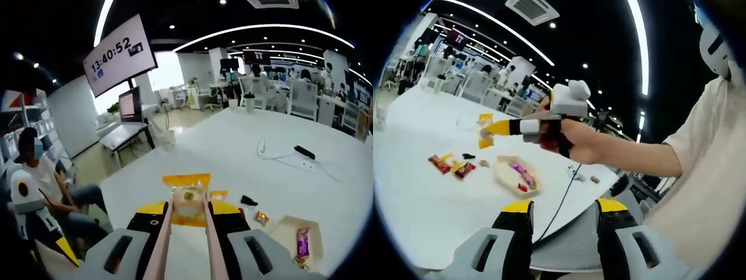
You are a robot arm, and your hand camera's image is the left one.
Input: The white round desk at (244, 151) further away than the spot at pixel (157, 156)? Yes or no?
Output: no
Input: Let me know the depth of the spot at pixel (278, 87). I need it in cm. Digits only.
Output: 187.3
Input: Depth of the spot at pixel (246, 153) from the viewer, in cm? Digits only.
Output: 46.8
